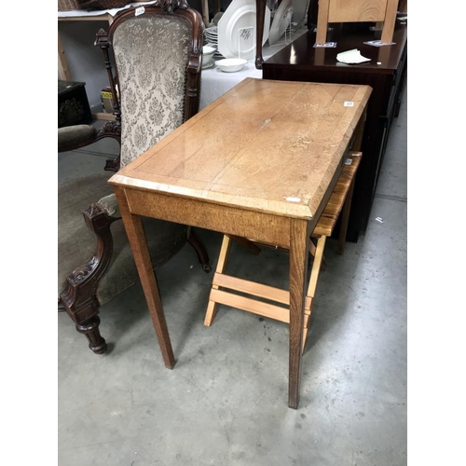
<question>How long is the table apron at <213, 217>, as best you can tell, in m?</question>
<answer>Somewhere around 0.51 m.</answer>
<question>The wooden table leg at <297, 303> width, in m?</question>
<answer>I'd put it at 0.04 m.</answer>
